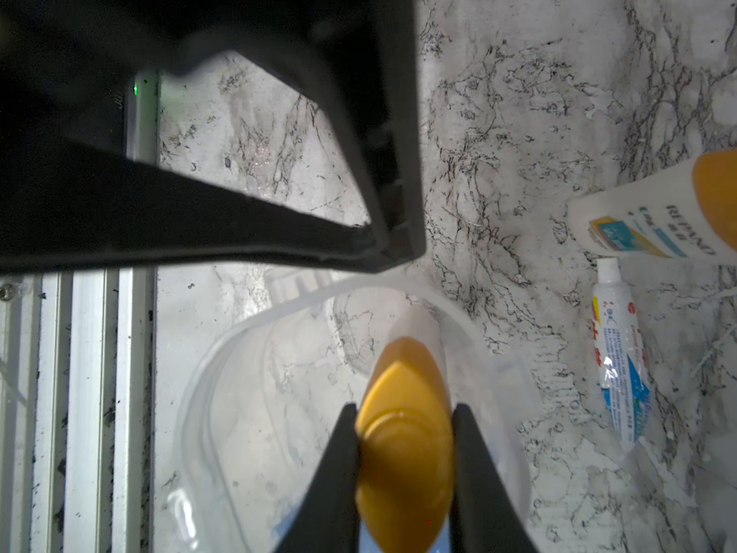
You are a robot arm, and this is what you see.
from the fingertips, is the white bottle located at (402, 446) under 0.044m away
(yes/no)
Yes.

